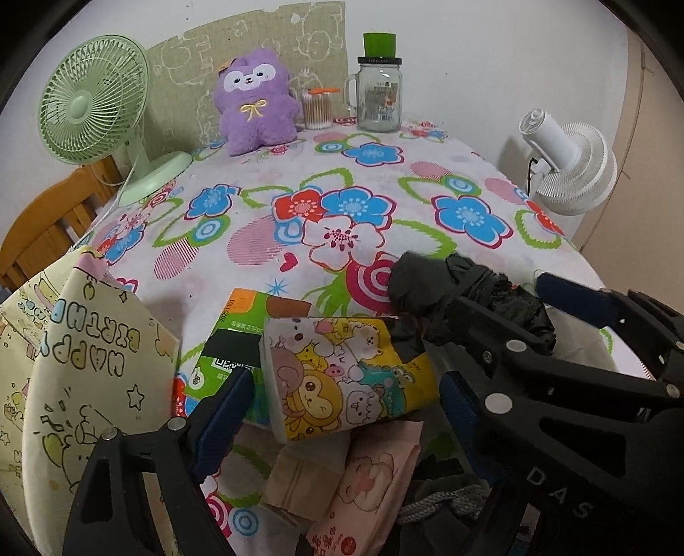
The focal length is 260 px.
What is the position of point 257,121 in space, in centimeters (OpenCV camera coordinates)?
(-13.6, -27.8, 32.7)

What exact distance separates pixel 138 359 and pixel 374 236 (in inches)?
7.43

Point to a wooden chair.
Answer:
[47, 223]

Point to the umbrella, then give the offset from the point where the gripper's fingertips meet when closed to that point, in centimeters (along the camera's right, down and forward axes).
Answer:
[434, 283], offset (4.9, -4.3, 0.7)

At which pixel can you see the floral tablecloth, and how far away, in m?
[342, 180], 0.271 m

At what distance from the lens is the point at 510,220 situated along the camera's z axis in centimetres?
22.3

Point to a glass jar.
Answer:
(378, 94)

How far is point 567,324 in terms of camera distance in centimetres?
14.8

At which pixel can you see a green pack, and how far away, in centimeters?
[240,342], 12.8 centimeters

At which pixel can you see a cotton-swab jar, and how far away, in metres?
(317,109), 0.380 metres

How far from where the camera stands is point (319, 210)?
0.777 ft

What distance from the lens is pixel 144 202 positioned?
0.31m

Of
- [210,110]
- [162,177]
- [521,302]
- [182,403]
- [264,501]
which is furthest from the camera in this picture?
[210,110]

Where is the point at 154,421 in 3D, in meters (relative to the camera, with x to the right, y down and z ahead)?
(-0.103, 0.067, 0.104)

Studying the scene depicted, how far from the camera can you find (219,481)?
105 millimetres

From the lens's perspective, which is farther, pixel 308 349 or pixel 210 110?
pixel 210 110

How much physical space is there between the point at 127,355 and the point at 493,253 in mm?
263

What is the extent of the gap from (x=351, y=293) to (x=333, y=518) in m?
0.14

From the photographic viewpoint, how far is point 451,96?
17.34 inches

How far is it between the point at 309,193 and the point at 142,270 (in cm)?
19.3

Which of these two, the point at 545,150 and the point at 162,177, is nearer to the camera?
the point at 162,177

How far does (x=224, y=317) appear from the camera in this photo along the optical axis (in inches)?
5.44

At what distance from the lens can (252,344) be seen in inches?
5.02
